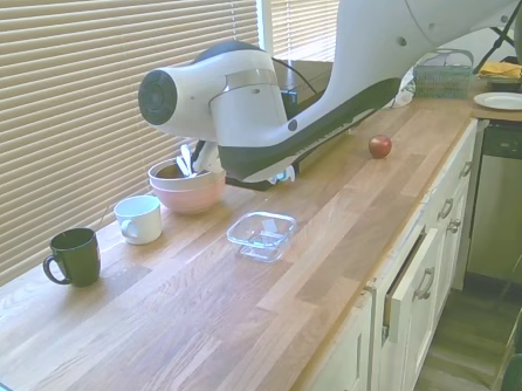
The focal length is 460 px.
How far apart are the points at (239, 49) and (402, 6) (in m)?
0.231
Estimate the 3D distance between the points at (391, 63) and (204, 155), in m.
0.387
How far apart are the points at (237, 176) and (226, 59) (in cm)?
14.8
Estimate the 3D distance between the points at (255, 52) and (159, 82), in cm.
12.7
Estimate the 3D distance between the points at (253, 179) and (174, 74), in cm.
16.5
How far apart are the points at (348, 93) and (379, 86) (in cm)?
3.2
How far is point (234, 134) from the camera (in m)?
0.582
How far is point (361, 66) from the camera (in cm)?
46.0
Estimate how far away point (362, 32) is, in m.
0.444
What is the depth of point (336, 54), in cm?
47.5
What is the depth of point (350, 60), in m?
0.463
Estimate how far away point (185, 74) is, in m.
0.577
